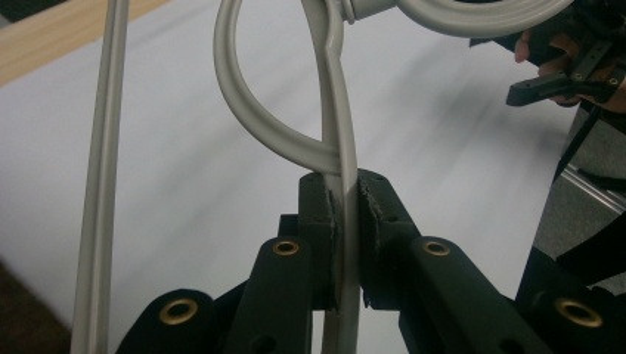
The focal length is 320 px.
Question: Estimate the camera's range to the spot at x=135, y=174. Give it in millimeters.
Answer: 287 mm

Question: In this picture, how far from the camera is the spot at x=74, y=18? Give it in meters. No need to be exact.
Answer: 0.36 m

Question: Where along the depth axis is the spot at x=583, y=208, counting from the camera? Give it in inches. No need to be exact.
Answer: 48 in

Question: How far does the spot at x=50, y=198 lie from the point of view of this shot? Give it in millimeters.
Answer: 264 mm

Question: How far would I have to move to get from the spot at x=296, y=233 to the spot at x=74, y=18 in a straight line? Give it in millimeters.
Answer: 434 mm

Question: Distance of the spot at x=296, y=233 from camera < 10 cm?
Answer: yes

